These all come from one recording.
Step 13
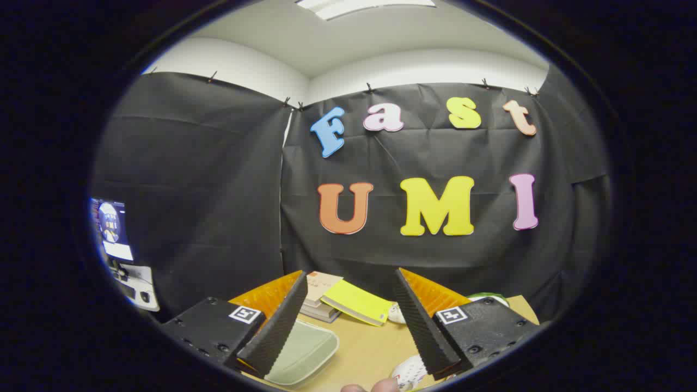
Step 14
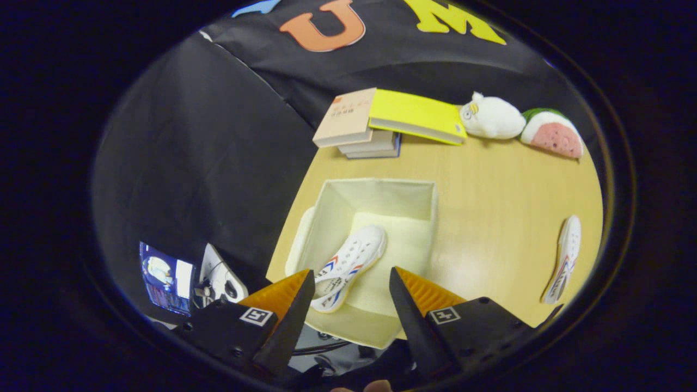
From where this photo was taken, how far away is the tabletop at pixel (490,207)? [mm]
Measured from the camera, the tabletop at pixel (490,207) is 294 mm away.
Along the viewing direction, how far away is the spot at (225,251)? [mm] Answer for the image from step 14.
The distance between the lens and the spot at (225,251) is 661 mm.
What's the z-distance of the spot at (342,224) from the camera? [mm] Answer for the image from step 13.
From where the picture was taken, the spot at (342,224) is about 895 mm away.
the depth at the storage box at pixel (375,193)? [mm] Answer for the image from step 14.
By my estimate, the storage box at pixel (375,193) is 307 mm from the camera.
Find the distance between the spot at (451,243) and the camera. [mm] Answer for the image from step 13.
Along the camera's viewing axis, the spot at (451,243) is 654 mm out.
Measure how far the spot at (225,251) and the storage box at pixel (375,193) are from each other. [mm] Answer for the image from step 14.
In the real scene, the spot at (225,251) and the storage box at pixel (375,193) are separated by 823 mm, point to point.
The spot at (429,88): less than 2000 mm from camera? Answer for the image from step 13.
yes
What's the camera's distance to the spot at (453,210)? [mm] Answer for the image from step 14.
The camera's distance to the spot at (453,210) comes out to 333 mm.
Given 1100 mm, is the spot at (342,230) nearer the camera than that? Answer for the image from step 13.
yes
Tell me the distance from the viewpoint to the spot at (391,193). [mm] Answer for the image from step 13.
The z-distance from the camera to the spot at (391,193) is 800 mm.
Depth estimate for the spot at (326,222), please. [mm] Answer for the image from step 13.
The photo places the spot at (326,222) at a depth of 933 mm.
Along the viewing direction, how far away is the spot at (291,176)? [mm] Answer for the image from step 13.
The distance from the camera to the spot at (291,176) is 1039 mm.
